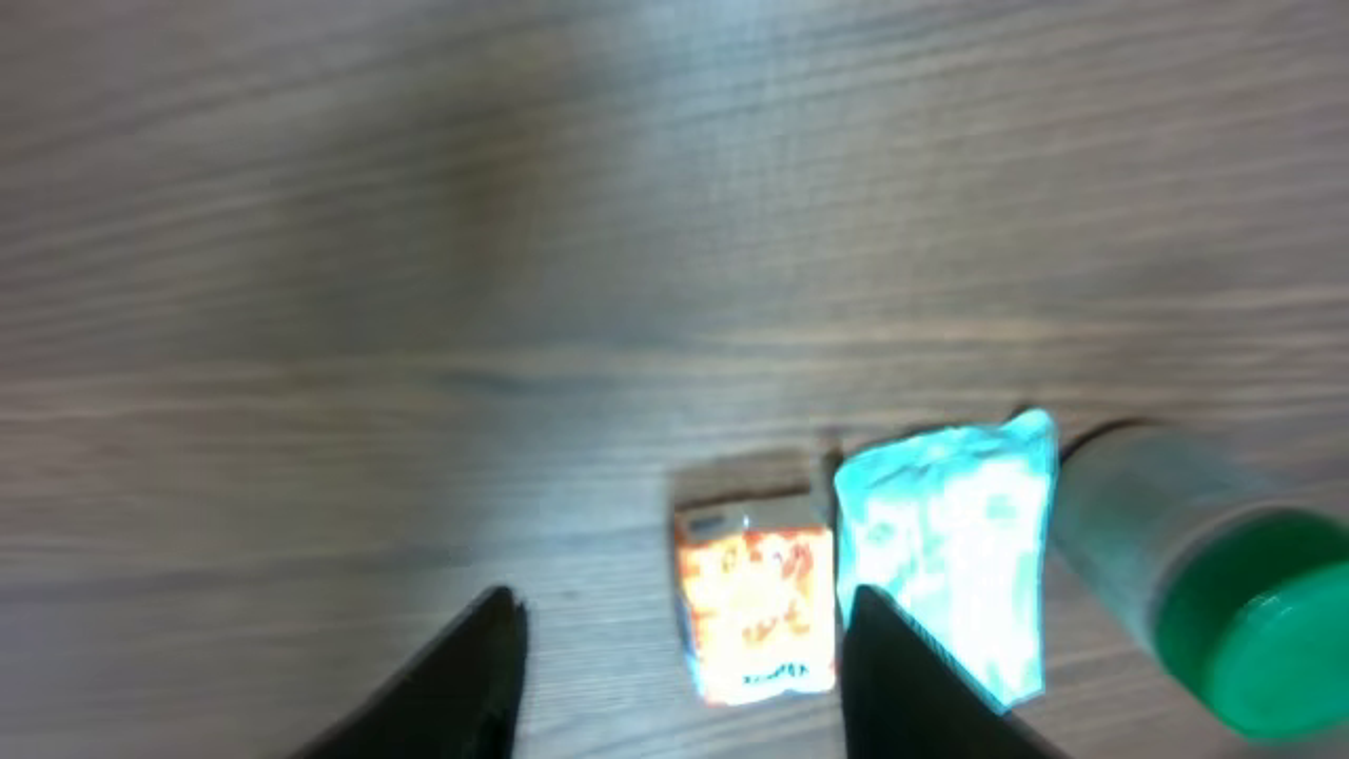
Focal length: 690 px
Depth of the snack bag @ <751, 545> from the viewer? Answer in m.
0.23 meters.
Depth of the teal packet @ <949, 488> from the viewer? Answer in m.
0.23 meters.
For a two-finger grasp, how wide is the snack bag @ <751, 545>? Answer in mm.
52 millimeters.
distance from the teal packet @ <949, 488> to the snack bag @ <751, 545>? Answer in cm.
7 centimeters.
